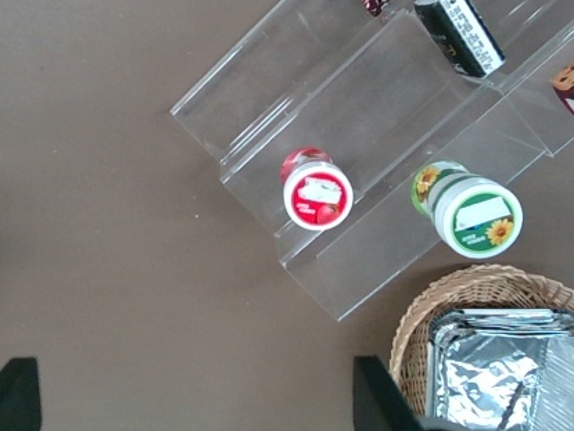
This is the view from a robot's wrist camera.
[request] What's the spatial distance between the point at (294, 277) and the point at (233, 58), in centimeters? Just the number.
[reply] 24.6
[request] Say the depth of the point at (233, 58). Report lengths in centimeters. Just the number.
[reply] 54.6
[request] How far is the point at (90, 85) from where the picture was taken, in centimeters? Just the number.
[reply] 55.0
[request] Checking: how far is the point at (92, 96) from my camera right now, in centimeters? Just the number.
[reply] 55.4
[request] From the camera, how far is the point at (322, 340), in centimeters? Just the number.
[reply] 65.8
